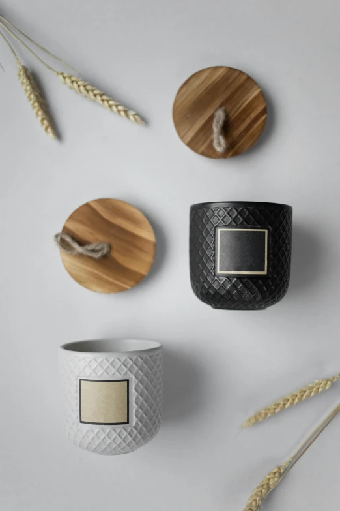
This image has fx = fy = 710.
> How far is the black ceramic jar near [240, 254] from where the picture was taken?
approximately 58.9 centimetres
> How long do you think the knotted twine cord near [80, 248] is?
approximately 5.1 centimetres
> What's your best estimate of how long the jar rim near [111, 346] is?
approximately 9.3 centimetres
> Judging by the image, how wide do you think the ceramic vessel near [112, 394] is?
approximately 9.4 centimetres
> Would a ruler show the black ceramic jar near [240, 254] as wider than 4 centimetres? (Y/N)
Y
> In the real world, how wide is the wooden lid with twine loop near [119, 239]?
approximately 8.6 centimetres
